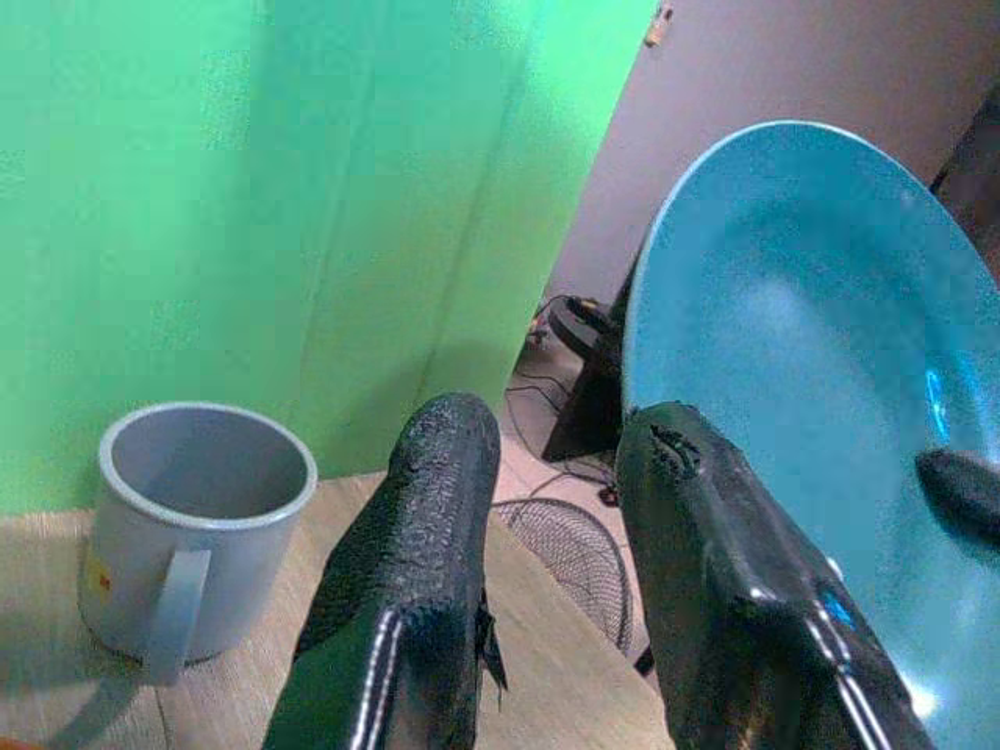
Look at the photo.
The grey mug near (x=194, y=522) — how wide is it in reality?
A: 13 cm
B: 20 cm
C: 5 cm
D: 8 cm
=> D
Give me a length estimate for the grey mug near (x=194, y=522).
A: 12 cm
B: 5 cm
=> A
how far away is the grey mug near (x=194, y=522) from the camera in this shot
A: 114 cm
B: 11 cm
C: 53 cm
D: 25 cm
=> D
